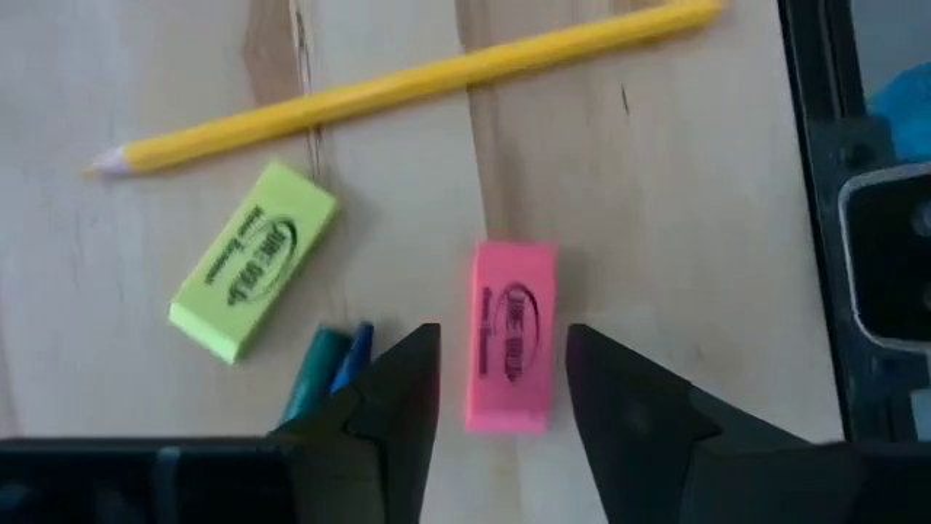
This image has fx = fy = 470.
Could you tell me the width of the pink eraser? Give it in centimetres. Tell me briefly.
Best guess: 2.0 centimeters.
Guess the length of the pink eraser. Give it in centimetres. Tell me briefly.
Roughly 4.7 centimeters at its longest.
